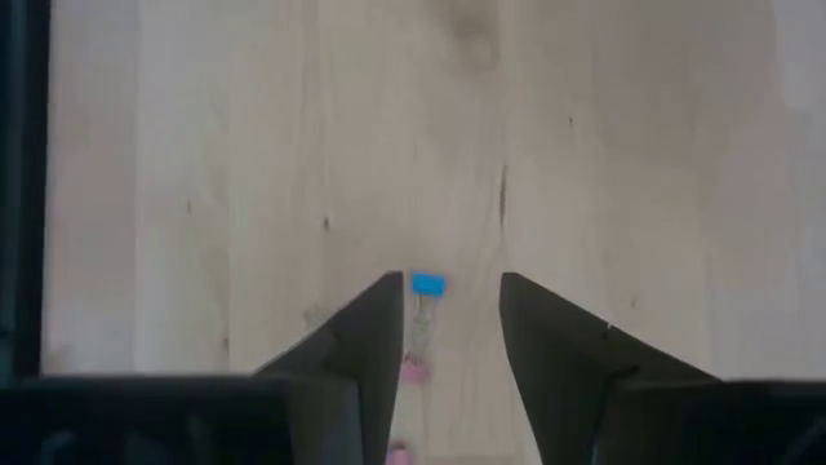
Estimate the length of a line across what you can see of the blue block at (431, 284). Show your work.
Physical size ≈ 1.6 cm
Edge pixels: (412, 284), (445, 284)
Size in pixels = 445 − 412 = 33 px
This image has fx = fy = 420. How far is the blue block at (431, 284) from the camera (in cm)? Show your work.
Depth = focal length × physical size / size in pixels = 420 × 1.6 / 33 = 20.4 cm
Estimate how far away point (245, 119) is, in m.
0.21
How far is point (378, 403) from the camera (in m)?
0.09
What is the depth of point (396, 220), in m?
0.20
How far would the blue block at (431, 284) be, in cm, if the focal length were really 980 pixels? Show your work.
Depth = focal length × physical size / size in pixels = 980 × 1.6 / 33 = 47.5 cm
